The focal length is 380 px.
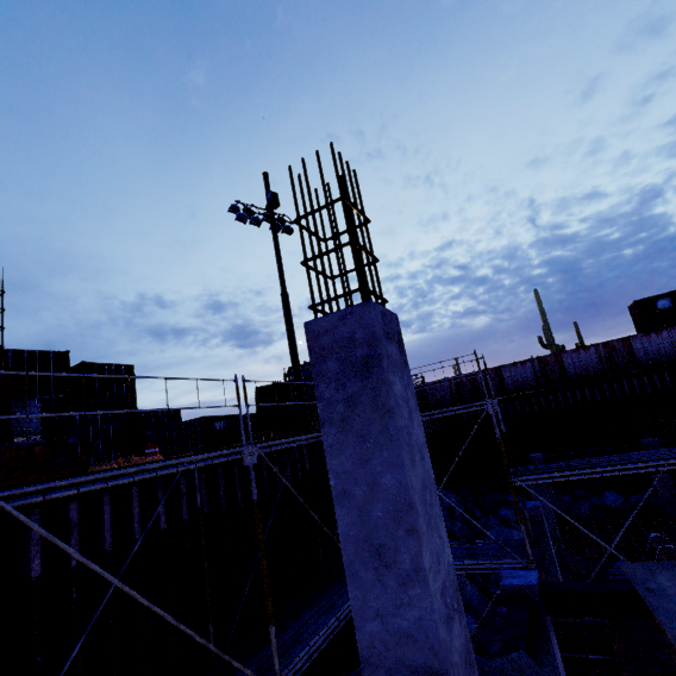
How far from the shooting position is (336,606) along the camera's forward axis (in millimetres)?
8866

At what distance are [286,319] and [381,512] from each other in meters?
13.1

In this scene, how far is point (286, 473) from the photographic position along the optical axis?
10.5 metres

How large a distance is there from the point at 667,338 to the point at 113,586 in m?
29.5

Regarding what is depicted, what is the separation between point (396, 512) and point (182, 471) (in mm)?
6541

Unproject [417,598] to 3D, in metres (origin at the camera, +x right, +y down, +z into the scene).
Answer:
(0.52, 1.68, 2.41)

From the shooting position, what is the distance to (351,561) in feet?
8.70

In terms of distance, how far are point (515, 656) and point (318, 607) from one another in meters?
5.49

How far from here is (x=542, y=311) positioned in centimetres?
3661

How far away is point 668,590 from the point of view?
5475 millimetres

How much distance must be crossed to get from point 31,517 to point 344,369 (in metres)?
5.65

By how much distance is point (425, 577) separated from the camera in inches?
94.4

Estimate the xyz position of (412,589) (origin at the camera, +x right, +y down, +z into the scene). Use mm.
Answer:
(489, 1636, 2428)

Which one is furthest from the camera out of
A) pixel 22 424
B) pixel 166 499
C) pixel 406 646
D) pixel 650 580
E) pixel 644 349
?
pixel 644 349

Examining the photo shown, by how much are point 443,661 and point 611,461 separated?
8.95m

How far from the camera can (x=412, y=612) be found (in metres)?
2.41

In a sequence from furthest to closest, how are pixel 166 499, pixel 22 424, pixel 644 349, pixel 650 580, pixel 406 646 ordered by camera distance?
pixel 644 349 > pixel 22 424 > pixel 166 499 > pixel 650 580 > pixel 406 646

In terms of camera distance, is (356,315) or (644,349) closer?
(356,315)

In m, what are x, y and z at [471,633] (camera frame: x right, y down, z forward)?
(3.90, 8.57, 10.74)

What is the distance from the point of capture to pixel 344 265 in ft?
11.7

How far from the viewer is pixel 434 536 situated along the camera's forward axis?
2.69m

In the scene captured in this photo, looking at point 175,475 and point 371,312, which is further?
point 175,475

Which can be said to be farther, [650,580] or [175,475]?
[175,475]
